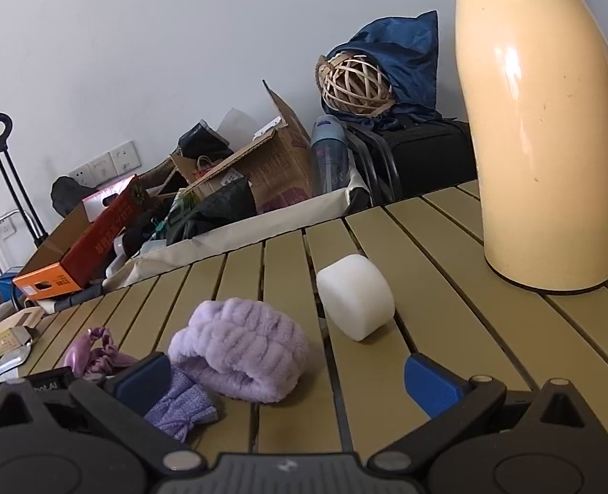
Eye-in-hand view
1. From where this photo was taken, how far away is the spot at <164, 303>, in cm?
44.6 cm
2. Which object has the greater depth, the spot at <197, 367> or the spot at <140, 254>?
the spot at <140, 254>
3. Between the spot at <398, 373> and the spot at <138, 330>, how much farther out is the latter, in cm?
17.2 cm
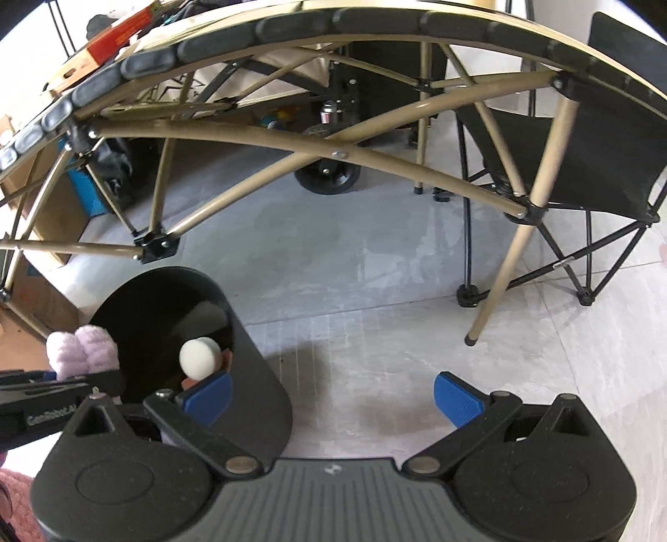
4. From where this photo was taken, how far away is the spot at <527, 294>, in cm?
56.9 cm
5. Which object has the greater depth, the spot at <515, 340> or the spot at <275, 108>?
the spot at <275, 108>
